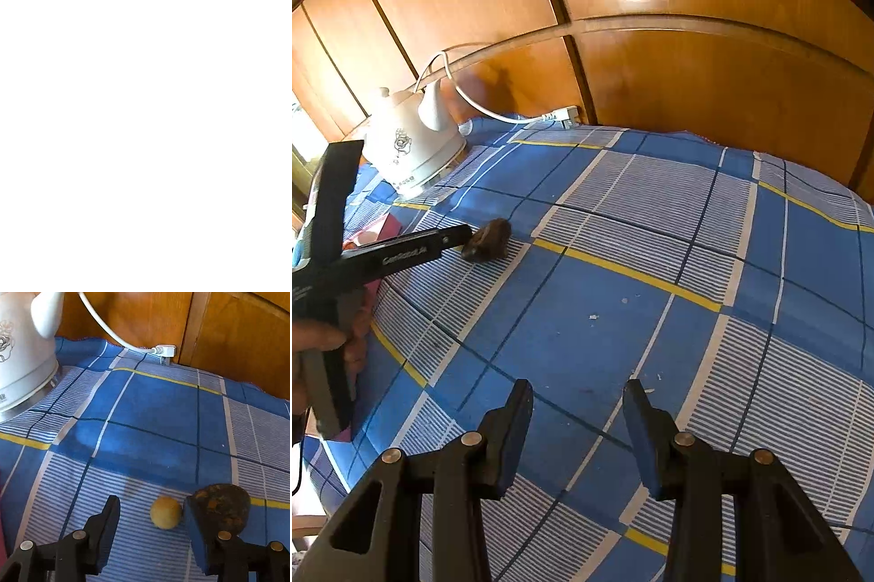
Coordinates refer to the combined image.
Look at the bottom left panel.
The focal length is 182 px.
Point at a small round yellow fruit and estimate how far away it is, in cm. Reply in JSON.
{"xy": [165, 512], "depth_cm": 11.5}
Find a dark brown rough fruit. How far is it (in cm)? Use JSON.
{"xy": [223, 509], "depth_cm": 11.3}
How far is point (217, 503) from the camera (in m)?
0.116
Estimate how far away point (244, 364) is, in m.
0.267
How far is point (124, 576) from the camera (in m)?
0.102
